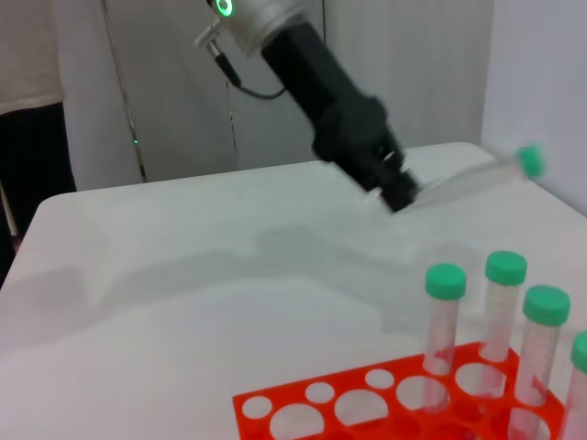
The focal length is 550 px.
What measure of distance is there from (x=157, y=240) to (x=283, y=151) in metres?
1.691

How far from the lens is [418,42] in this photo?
4.018ft

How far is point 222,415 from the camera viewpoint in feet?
1.282

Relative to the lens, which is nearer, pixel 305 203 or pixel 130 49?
pixel 305 203

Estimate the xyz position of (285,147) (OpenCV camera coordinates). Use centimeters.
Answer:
(-5.7, -30.5, 226.9)

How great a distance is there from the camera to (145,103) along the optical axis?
199.6 centimetres

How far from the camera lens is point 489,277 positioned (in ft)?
1.033

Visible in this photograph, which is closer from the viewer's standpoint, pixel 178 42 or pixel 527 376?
pixel 527 376

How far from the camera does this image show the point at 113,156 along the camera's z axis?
2.018m

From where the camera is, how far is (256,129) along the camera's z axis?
86.16 inches

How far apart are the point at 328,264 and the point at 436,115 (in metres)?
0.735

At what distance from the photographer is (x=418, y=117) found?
1.278m

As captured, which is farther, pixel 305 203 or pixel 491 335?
pixel 305 203

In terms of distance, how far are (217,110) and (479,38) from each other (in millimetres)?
1295

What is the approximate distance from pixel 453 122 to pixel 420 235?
584 mm

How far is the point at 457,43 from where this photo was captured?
1.059m

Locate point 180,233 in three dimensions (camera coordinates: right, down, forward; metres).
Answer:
(-0.134, 0.013, 0.625)
